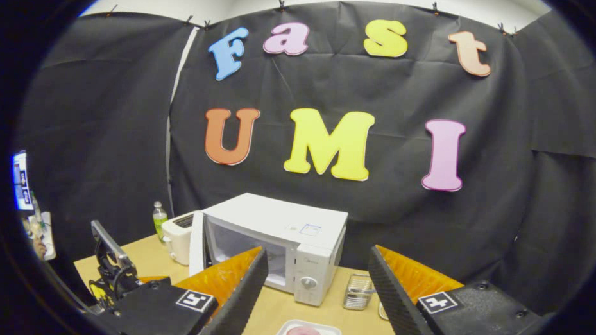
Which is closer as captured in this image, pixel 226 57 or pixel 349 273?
pixel 349 273

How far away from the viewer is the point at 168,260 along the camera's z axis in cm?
61.8

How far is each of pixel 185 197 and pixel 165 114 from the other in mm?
596

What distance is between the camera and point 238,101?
91.8 centimetres

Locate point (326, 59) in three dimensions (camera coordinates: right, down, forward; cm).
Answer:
(11.8, -54.6, 79.1)

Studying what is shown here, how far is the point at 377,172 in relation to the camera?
0.74m

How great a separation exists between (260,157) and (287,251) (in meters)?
0.53

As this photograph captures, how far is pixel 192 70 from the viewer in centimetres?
103.4

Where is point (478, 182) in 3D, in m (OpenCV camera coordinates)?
(0.696, 0.063, 0.568)

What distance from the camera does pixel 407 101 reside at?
2.232 feet

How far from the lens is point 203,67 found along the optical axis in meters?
0.99

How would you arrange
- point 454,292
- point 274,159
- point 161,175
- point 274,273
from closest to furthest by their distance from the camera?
point 454,292, point 274,273, point 274,159, point 161,175

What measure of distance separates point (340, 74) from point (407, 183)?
57.8 centimetres

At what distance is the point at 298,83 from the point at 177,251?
888 millimetres

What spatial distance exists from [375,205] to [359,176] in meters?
0.14

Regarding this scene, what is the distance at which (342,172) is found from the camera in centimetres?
79.7

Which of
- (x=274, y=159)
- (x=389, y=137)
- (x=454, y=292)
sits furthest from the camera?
(x=274, y=159)

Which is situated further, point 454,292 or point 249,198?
point 249,198

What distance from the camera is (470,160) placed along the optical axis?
1.906 feet

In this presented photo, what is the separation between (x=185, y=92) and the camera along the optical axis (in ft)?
3.48

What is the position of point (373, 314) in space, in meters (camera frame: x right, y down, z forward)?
(0.205, 0.481, 0.417)

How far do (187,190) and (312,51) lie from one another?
3.572ft

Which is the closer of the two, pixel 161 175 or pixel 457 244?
pixel 457 244
